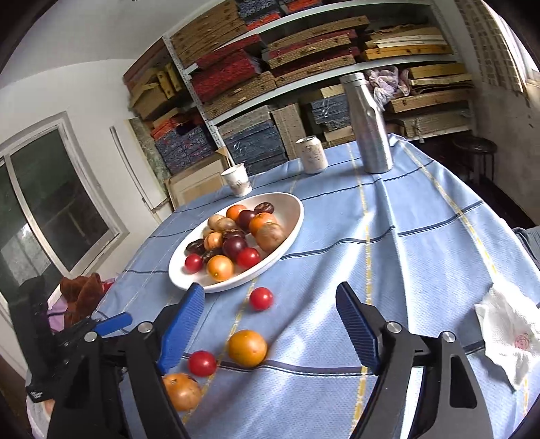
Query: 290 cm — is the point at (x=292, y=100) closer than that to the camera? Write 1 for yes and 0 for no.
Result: 1
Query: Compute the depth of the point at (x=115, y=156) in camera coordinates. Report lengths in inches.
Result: It's roughly 50.0 in from the lens.
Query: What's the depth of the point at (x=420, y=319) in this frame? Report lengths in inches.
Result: About 5.2 in from the camera.
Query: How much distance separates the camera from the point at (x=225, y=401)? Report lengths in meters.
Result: It's about 0.136 m away.
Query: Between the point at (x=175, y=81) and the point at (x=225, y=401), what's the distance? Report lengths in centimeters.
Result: Best guess: 184.5 cm.
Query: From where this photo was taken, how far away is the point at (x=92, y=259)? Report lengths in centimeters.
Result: 105.4 cm, roughly.
